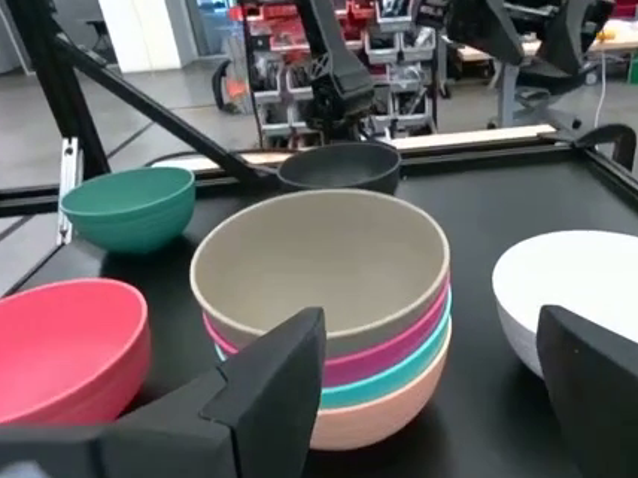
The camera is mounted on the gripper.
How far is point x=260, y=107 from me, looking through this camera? Roughly 204.3 cm.
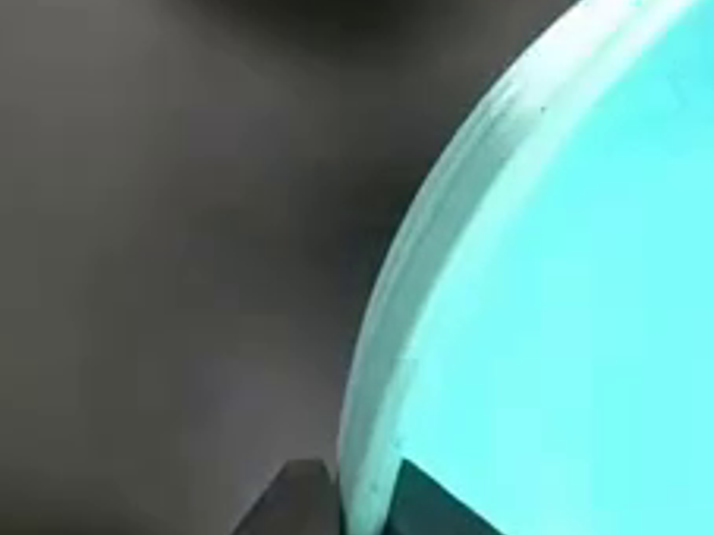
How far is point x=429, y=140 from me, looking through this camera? Roughly 28.5 cm.
